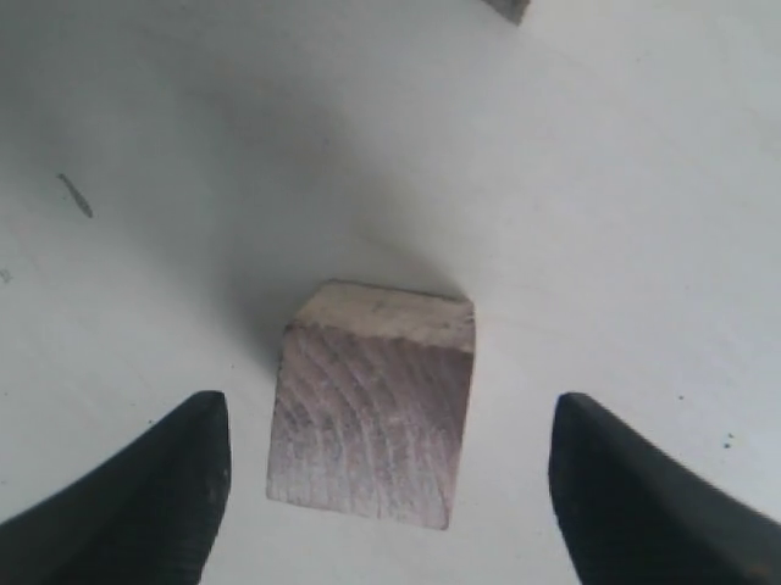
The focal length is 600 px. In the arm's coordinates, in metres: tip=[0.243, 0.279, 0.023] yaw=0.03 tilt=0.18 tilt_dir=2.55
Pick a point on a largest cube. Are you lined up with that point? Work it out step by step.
Largest cube: at (375, 371)
Where the gripper would land: (386, 427)
Error right in the image ~ -0.003 m
Error up in the image ~ 0.011 m
Image right, in the arm's axes = (cos(yaw), sin(yaw)) = (cos(0.03), sin(0.03)) = (1.000, 0.030)
Image up, in the arm's axes = (-sin(yaw), cos(yaw)) = (-0.030, 1.000)
Move = error right * image right + error up * image up = -0.003 * (1.000, 0.030) + 0.011 * (-0.030, 1.000) = (-0.003, 0.011) m
Goal = tip + move = (0.243, 0.279) + (-0.003, 0.011) = (0.240, 0.290) m
Length of the move = sqrt((-0.003)**2 + 0.011**2) = 0.011 m
Lined up (within 0.02 m)? 0.011 < 0.02, so yes
